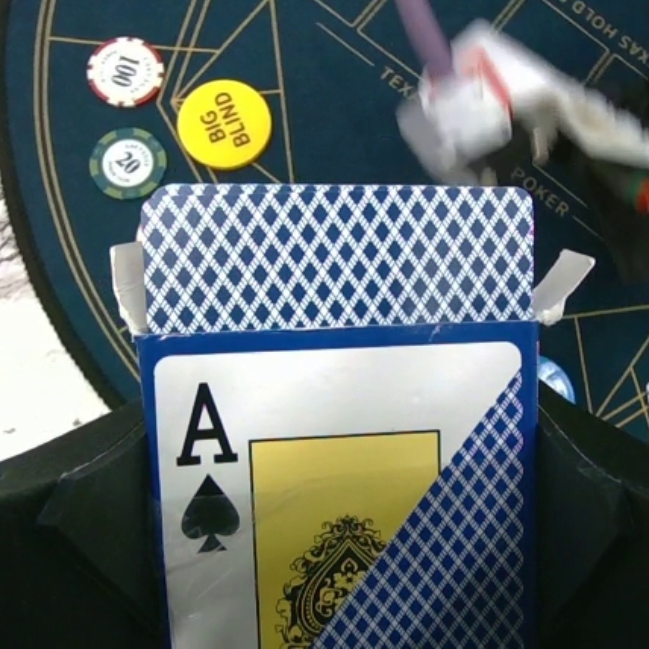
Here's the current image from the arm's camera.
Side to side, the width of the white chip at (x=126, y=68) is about 4.0 centimetres.
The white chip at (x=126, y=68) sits 32.5 centimetres from the camera.
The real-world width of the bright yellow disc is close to 5.1 centimetres.
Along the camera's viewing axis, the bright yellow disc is 32.3 centimetres out.
